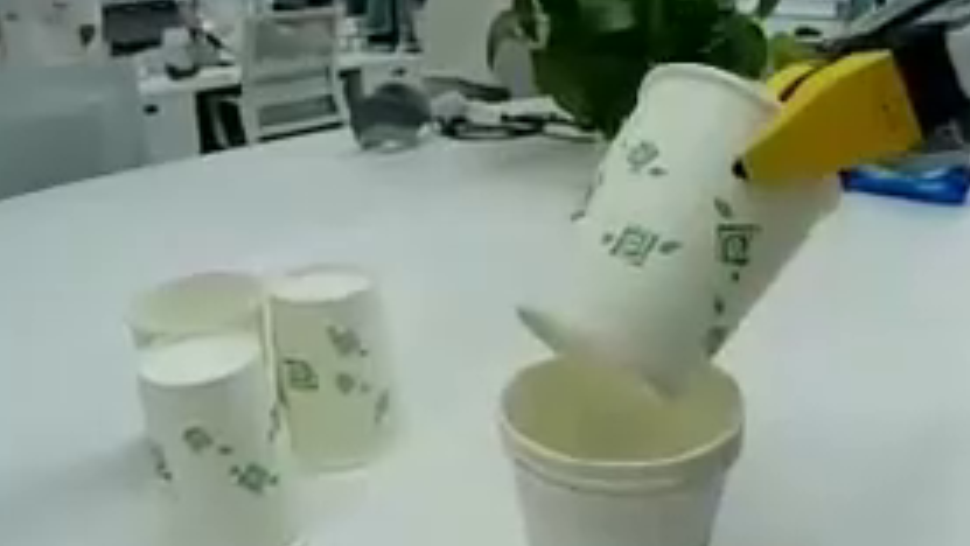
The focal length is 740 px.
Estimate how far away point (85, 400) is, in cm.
37.2
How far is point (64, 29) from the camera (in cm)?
186.6
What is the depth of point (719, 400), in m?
0.223
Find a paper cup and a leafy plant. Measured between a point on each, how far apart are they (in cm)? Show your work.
Paper cup: at (621, 495), depth ≈ 19.0 cm
Leafy plant: at (614, 8), depth ≈ 81.6 cm
Gap in the image plane ≈ 32.3 cm
Depth gap = 81.6 - 19.0 = 62.6 cm
Straight-line distance = sqrt(gap in the image plane^2 + depth gap^2) = sqrt(32.3^2 + 62.6^2) = 70.4 cm
